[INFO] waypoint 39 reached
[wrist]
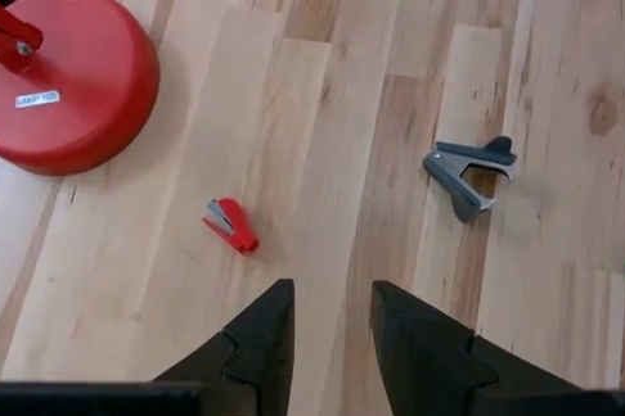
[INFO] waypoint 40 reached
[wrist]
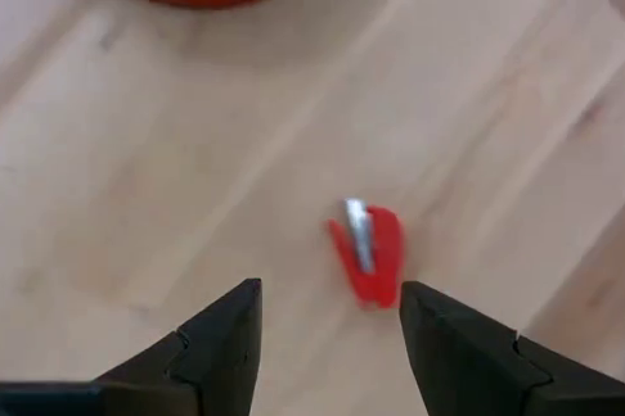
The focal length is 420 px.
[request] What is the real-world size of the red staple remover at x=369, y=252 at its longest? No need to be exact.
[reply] ~4 centimetres.
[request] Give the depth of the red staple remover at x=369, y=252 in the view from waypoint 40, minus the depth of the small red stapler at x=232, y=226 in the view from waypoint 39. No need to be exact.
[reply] -12 centimetres.
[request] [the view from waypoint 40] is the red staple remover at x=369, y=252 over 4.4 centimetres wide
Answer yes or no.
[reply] No.
